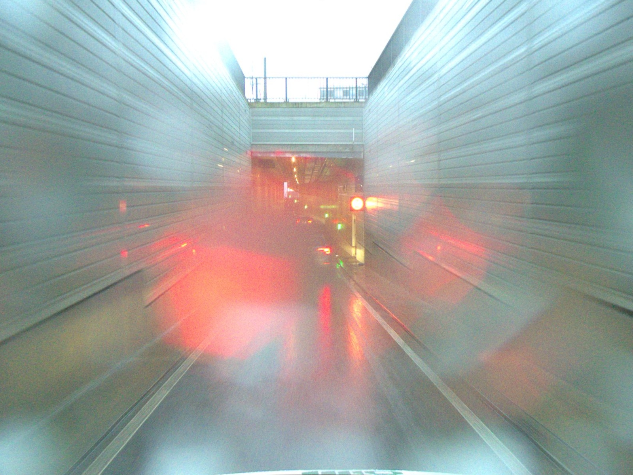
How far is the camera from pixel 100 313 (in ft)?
21.3

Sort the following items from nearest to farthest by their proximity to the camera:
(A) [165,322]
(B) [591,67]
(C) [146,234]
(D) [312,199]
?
(B) [591,67]
(C) [146,234]
(A) [165,322]
(D) [312,199]

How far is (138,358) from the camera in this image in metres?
7.97

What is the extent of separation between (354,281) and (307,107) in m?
9.16

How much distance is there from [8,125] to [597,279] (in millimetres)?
5183

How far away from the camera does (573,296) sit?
258 inches

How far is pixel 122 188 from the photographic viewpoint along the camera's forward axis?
7371 mm

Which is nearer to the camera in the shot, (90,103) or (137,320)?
(90,103)

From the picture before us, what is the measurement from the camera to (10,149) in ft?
14.9

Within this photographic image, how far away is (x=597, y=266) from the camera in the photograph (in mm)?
6009

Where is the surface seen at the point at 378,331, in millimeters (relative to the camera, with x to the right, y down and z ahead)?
(1010, 1455, 10394)

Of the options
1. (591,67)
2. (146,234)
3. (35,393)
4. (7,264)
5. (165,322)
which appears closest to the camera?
(7,264)

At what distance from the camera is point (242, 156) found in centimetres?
2257

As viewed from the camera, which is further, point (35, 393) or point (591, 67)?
point (591, 67)

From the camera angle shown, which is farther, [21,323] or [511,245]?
[511,245]

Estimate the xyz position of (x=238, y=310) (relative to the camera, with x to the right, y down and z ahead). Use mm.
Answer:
(-1607, 1437, 13125)

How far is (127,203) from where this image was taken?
304 inches

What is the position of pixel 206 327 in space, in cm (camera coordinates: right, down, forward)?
(-185, 144, 1076)

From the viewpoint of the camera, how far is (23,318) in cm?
472

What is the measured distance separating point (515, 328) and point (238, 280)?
13.1 metres

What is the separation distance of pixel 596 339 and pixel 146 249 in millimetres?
5641

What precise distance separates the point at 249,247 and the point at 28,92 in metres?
20.7

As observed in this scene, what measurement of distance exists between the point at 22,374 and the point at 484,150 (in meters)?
6.99
